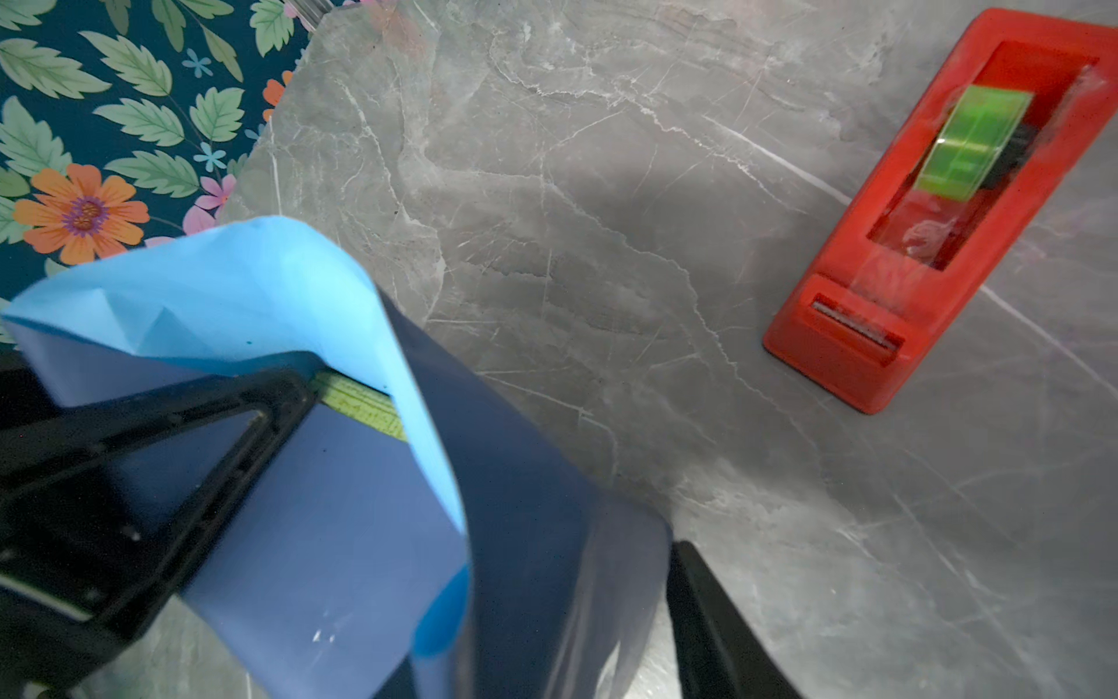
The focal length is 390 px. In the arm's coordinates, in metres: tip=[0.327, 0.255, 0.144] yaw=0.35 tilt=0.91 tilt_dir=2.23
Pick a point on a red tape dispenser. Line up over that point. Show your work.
Red tape dispenser: pixel (1019, 103)
Where the gripper would land: (671, 529)
Offset right in the picture ≈ 0.150 m
Offset up in the picture ≈ 0.136 m
Picture right, in the arm's axes = (cos(yaw), sin(yaw)) = (cos(0.35), sin(0.35)) = (0.939, 0.343)
Picture up, in the arm's axes = (-sin(yaw), cos(yaw)) = (-0.343, 0.939)
Move = offset right × picture right + offset up × picture up = 0.150 × (0.939, 0.343) + 0.136 × (-0.343, 0.939) = (0.094, 0.179) m
Target = tip + move = (0.327, 0.255) + (0.094, 0.179) = (0.421, 0.434) m
Length of the move = √(0.094² + 0.179²) = 0.202 m
Lined up to begin with (within 0.02 m)? 0.202 ≥ 0.02, so no
